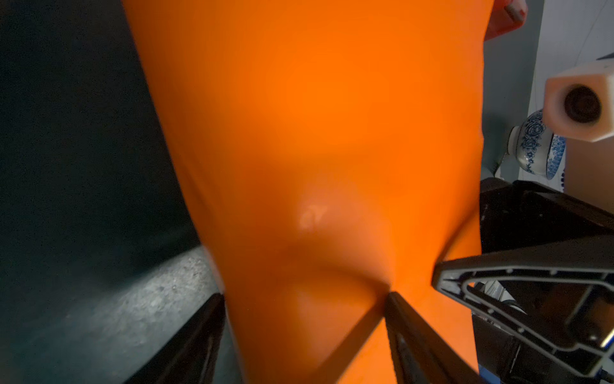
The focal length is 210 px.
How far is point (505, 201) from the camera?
0.511 ft

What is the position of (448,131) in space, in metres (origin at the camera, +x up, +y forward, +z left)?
(0.020, 0.088, -0.060)

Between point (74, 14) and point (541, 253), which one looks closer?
point (74, 14)

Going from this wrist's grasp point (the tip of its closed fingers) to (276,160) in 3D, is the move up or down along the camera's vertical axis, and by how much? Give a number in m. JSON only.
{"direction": "up", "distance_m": 0.057}

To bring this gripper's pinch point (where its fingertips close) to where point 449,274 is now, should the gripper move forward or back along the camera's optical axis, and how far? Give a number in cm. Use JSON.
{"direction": "forward", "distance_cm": 2.1}

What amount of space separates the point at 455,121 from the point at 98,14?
14.9cm

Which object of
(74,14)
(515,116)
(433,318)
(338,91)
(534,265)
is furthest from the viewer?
(515,116)

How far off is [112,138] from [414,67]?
12.2 cm

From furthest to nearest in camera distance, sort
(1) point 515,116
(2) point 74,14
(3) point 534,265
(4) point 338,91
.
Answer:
(1) point 515,116 → (3) point 534,265 → (2) point 74,14 → (4) point 338,91

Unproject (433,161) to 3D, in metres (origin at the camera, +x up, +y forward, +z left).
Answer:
(0.009, 0.087, -0.053)

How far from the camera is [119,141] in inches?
3.69

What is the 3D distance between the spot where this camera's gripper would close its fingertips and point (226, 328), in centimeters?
7.1

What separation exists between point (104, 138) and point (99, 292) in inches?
2.57

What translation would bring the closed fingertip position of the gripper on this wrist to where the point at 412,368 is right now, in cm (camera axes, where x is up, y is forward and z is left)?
(-0.7, -2.2, -3.7)

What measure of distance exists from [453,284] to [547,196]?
90 mm

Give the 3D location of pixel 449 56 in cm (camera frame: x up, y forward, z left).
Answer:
(4.3, 7.8, -5.3)

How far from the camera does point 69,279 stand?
0.301 ft

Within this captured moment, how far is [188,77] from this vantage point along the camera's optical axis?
4.8cm

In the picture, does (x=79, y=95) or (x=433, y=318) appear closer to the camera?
(x=79, y=95)

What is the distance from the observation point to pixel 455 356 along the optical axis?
0.063 meters

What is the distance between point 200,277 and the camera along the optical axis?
0.122 m

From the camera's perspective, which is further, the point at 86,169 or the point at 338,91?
the point at 86,169

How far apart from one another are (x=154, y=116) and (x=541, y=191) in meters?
0.238

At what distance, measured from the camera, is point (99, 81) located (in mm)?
88

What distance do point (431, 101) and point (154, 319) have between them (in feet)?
0.523

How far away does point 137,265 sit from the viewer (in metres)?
0.104

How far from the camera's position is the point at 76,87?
8.4cm
